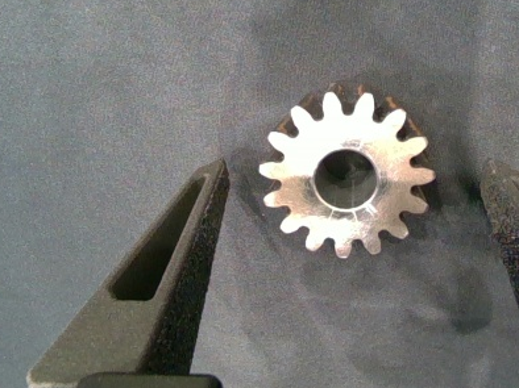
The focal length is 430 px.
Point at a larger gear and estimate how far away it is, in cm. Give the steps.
Location: (316, 169)
Opposite edges: (336, 95), (355, 240)
Size in the image = √((355 − 336)² + (240 − 95)²) = 146 px
Real size ≈ 3.8 cm
Depth = focal length × real size / size in the image = 430 × 3.8 / 146 = 11.2 cm
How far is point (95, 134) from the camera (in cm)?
12.7
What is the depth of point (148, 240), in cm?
9.0
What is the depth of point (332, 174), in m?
0.116
